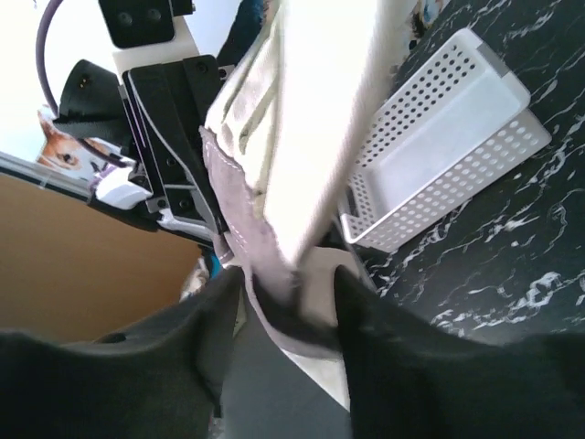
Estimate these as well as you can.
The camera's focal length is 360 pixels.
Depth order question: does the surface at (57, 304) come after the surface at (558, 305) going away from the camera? Yes
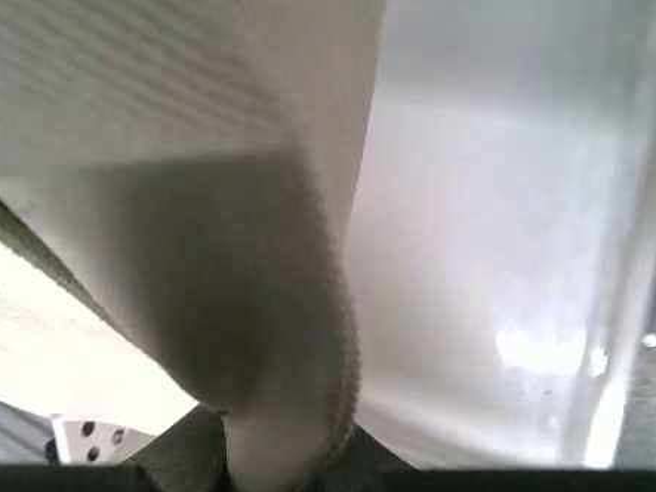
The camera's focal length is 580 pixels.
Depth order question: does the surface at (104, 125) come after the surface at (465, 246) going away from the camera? No
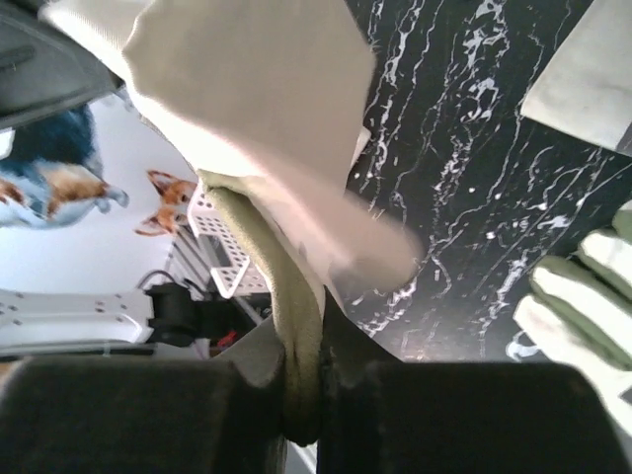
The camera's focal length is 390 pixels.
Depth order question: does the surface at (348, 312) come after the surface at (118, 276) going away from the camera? No
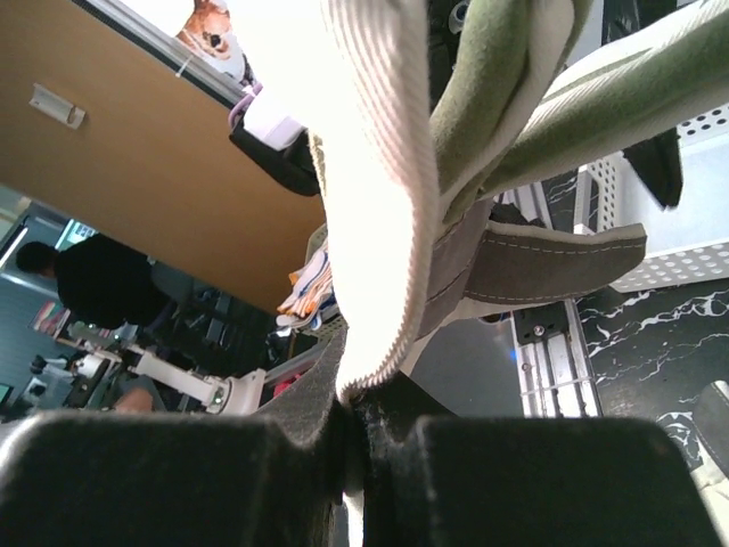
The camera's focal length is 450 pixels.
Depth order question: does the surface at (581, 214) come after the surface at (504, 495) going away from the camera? Yes
